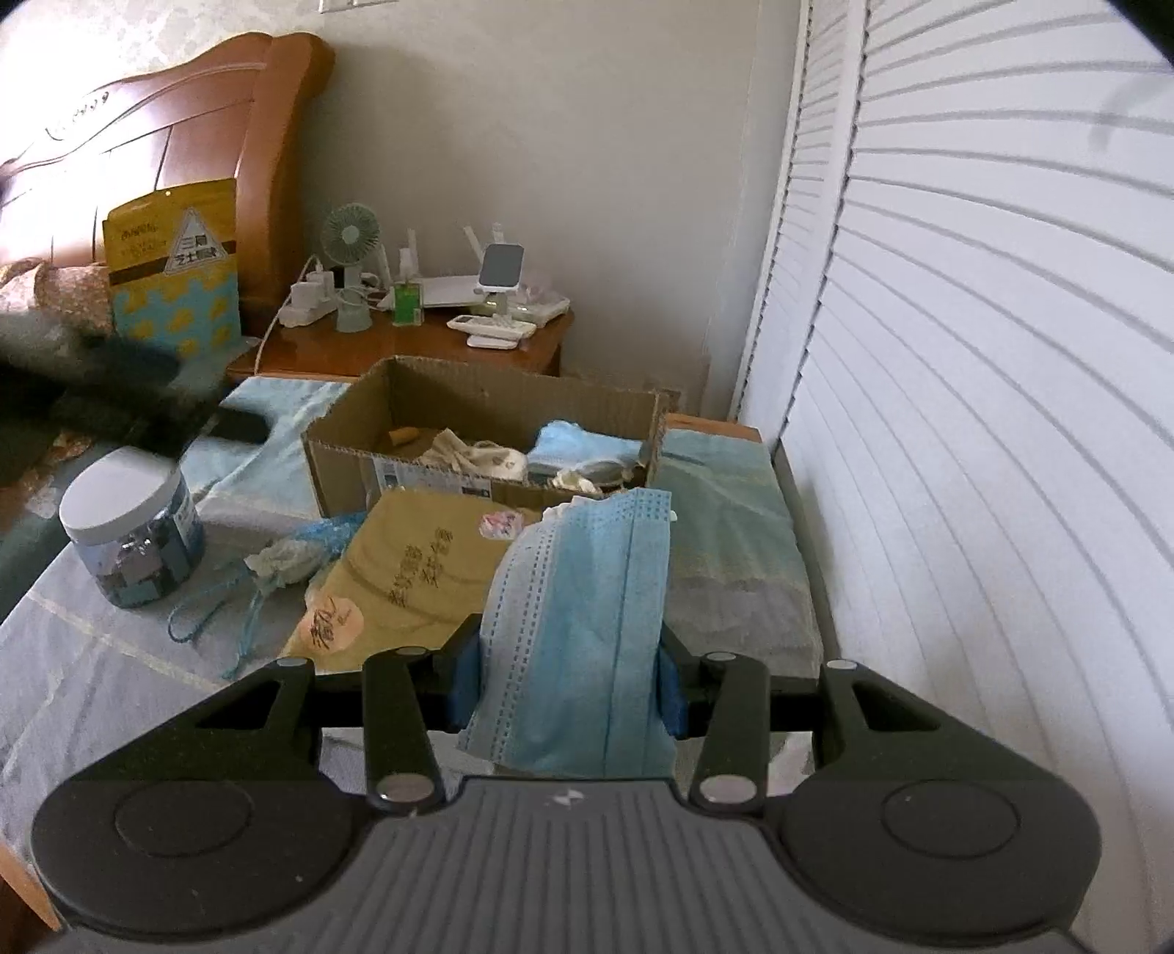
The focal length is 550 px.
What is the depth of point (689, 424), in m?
0.51
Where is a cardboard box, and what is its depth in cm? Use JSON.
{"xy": [486, 402], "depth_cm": 42.5}
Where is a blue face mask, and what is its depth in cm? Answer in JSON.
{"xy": [577, 594], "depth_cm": 12.1}
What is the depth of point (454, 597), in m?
0.24
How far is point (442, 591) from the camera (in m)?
0.24
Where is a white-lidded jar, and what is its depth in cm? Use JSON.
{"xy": [128, 511], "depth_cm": 25.1}
